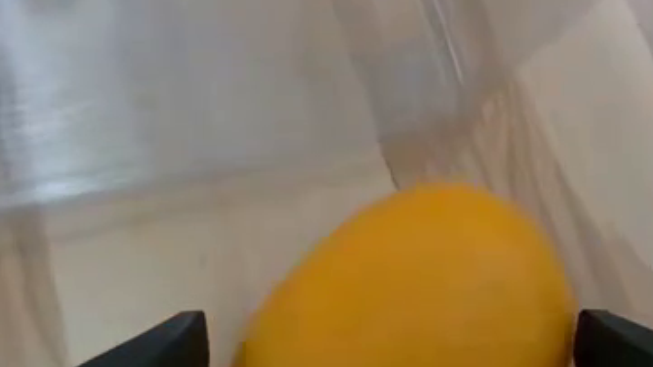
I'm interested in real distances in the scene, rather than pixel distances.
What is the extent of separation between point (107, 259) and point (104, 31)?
0.06 metres

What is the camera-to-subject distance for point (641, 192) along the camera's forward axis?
0.16 meters

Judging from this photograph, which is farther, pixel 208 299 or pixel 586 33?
pixel 586 33

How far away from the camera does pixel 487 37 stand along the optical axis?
0.570 ft

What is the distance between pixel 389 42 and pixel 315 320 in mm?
95

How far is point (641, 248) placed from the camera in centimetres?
15.6

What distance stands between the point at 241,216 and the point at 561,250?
3.32 inches

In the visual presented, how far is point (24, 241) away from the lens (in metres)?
0.14

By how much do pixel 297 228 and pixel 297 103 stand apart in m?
0.04

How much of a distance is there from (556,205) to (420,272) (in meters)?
0.07

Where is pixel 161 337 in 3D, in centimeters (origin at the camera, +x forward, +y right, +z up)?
(9.1, -2.6, -2.4)

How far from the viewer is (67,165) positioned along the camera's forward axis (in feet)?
0.49

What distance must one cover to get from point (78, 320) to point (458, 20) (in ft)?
0.43

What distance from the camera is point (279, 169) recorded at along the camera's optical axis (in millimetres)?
154

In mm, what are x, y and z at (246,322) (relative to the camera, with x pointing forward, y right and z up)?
(139, -19, -34)

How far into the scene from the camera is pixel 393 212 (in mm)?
114

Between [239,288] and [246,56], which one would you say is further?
[246,56]

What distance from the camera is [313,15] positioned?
0.17 meters

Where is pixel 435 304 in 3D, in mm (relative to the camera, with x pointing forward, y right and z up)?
(100, 19, -21)

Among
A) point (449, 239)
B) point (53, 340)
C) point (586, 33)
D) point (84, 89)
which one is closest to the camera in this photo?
point (449, 239)

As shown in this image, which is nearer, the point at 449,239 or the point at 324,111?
the point at 449,239

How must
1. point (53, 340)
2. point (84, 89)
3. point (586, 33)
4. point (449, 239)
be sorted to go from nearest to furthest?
point (449, 239), point (53, 340), point (84, 89), point (586, 33)

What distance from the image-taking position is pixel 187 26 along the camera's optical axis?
165 millimetres
